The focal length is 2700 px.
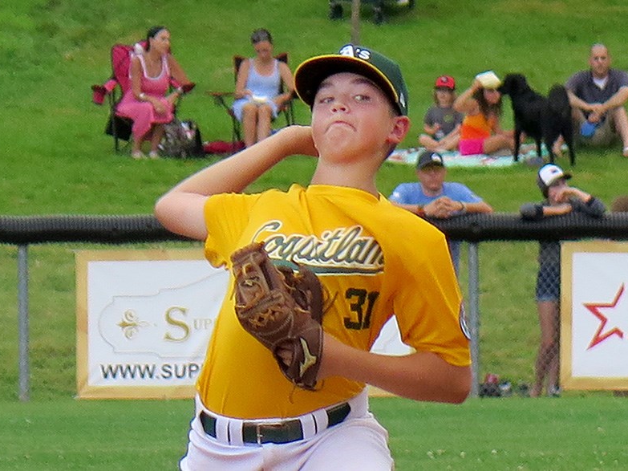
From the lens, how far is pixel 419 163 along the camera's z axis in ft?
64.2

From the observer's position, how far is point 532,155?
104 feet

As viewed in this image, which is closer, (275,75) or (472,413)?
(472,413)

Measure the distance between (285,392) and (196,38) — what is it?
3890 centimetres

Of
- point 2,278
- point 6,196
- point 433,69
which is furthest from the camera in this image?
point 433,69

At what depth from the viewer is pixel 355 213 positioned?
6.71 meters

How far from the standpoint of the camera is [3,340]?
77.0 feet

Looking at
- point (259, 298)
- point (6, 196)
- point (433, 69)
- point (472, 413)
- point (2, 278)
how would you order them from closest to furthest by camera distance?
point (259, 298), point (472, 413), point (2, 278), point (6, 196), point (433, 69)

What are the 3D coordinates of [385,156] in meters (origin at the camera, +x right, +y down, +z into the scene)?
(0.19, -0.21, 7.02)

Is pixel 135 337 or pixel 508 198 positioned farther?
pixel 508 198

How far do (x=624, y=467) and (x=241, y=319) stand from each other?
7.74m

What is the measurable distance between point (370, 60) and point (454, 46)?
3743cm

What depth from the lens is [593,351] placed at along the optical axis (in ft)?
60.3

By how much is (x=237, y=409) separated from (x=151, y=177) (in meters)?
24.2

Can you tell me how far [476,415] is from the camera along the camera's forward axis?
55.7 feet

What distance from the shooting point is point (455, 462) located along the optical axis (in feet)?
45.9

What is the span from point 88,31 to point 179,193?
39.0 metres

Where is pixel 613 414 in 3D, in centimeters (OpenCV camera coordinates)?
(188, 112, 1697)

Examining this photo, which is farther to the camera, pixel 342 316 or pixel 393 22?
pixel 393 22

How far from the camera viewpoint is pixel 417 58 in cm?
4241

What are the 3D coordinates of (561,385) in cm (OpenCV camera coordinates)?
(170, 104, 1866)

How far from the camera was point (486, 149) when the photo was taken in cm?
3156

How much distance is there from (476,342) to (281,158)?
1119 centimetres
